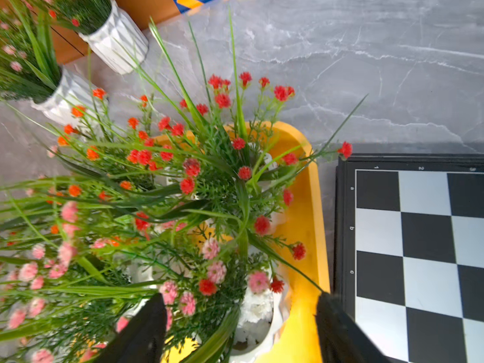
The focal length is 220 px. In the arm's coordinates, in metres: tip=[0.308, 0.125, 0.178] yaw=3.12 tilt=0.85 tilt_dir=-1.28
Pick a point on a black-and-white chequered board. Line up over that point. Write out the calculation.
Black-and-white chequered board: at (449, 281)
Spot straight below the gripper: (290, 279)
Error right in the picture ≈ 0.127 m
Error up in the picture ≈ 0.004 m
Picture right, in the arm's axes = (cos(yaw), sin(yaw)) = (cos(3.12), sin(3.12)) = (-1.000, 0.022)
Picture up, in the arm's axes = (-sin(yaw), cos(yaw)) = (-0.022, -1.000)
Move = error right × picture right + error up × picture up = 0.127 × (-1.000, 0.022) + 0.004 × (-0.022, -1.000) = (-0.127, -0.001) m
New position = tip + move = (0.308, 0.125) + (-0.127, -0.001) = (0.181, 0.124) m
Length of the move = √((-0.127)² + (-0.001)²) = 0.127 m
Lined up already (within 0.02 m)? 0.127 ≥ 0.02, so no
